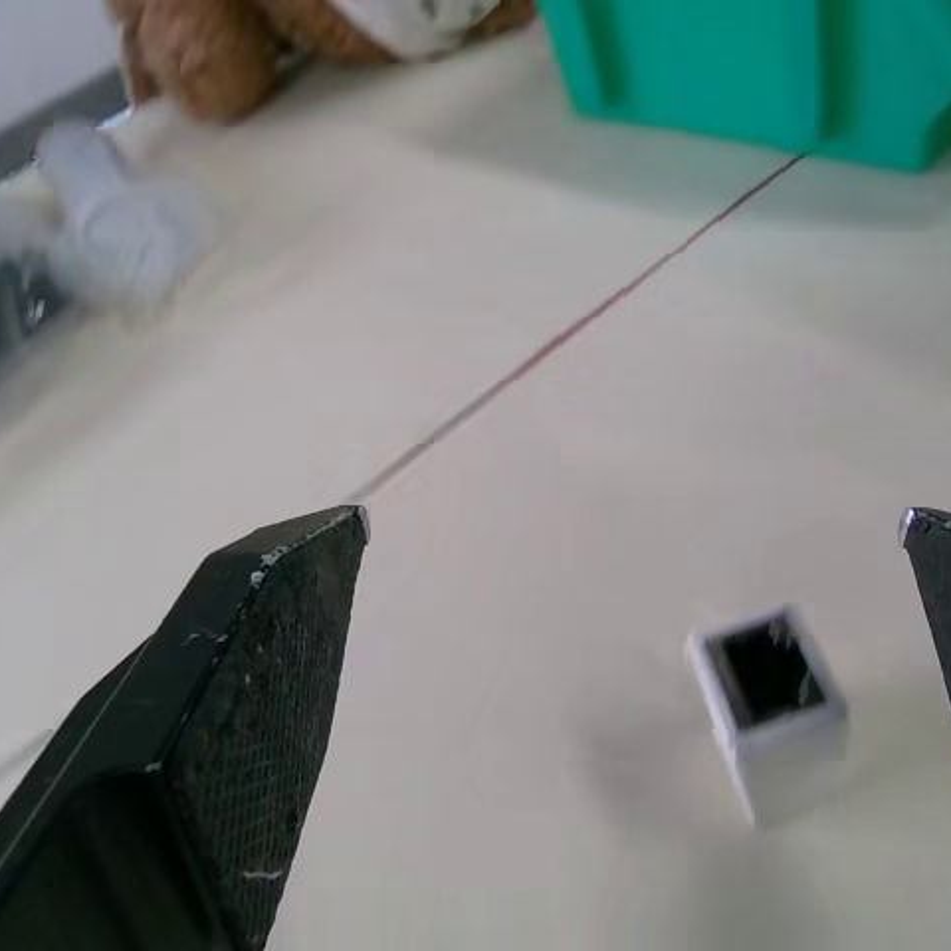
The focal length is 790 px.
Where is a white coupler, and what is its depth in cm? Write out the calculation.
Location: (773, 714)
Opposite edges: (748, 622), (805, 797)
Size in pixels = sqrt((805 - 748)^2 + (797 - 622)^2) = 184 px
Physical size ≈ 2.9 cm
Distance = focal length * physical size / size in pixels = 790 * 2.9 / 184 = 12.5 cm
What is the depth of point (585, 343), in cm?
22.5
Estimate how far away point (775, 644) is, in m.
0.13
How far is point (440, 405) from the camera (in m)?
0.23
